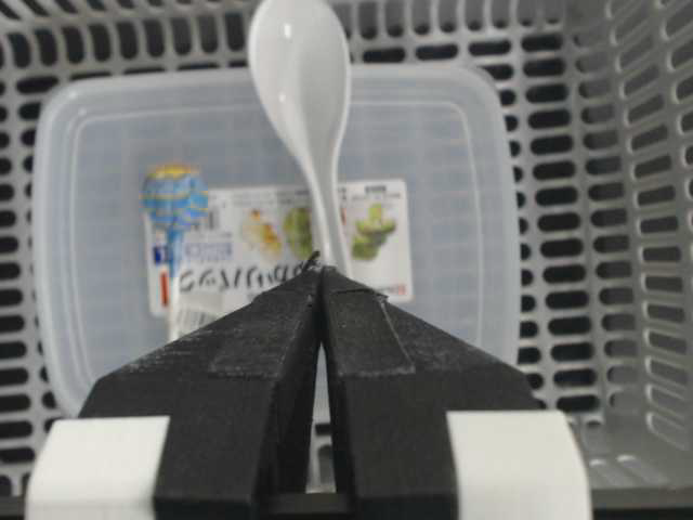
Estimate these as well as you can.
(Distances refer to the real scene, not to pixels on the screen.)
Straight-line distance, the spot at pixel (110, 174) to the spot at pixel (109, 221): 0.021 m.
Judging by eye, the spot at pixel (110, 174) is 0.302 m from the camera.
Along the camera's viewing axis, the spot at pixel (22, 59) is 0.363 m out.
